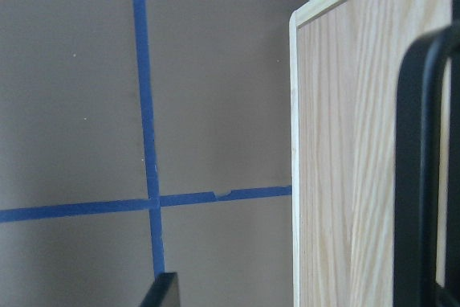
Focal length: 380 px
[INFO] jaw alignment to the handle bar at 413,201 (m; count right and down as positive): 0.037, -0.043
